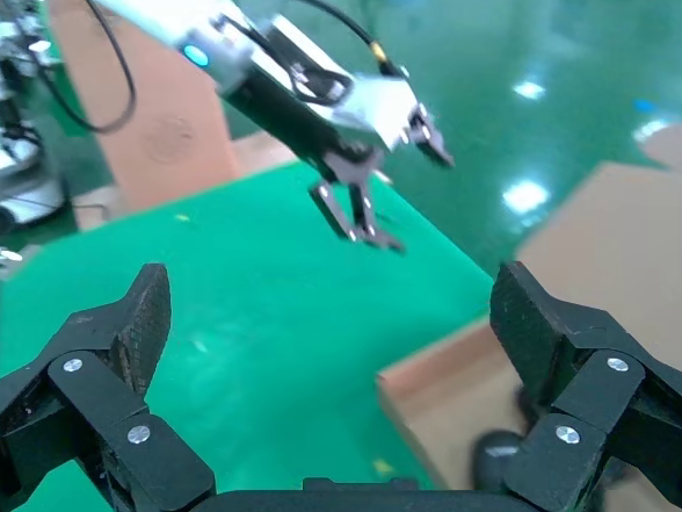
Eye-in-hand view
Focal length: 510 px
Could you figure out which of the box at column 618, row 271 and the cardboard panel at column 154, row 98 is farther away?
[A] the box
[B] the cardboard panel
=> B
